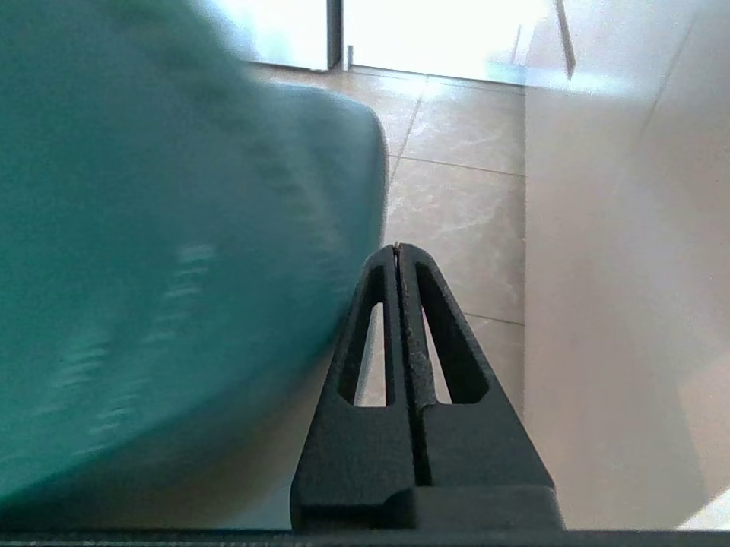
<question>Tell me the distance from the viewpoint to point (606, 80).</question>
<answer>67.4 centimeters</answer>
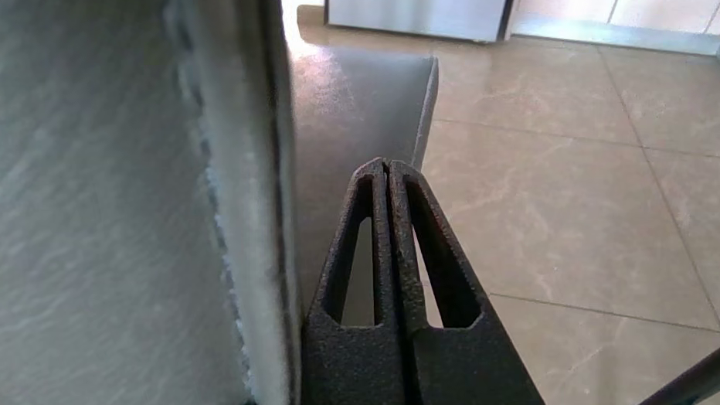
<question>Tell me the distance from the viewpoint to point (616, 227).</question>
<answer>115.5 centimeters</answer>
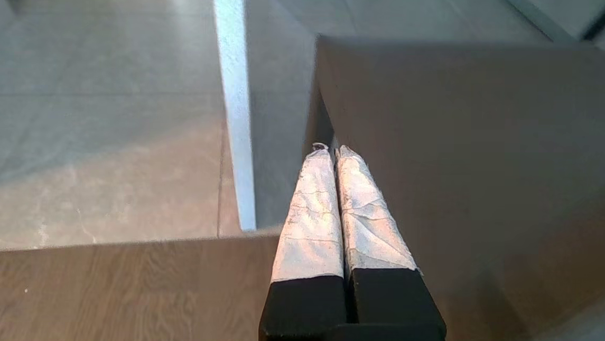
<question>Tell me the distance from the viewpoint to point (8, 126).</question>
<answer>109.0 centimeters</answer>
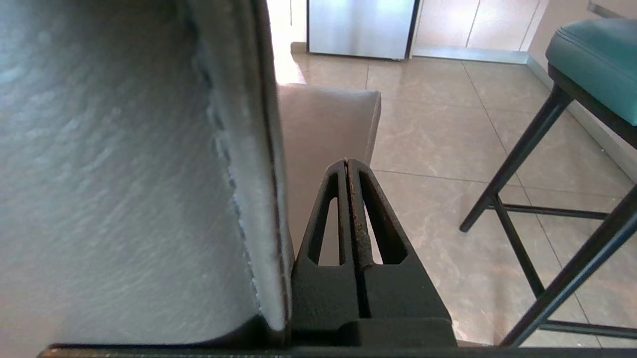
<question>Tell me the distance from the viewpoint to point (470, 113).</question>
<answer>160.6 centimeters</answer>
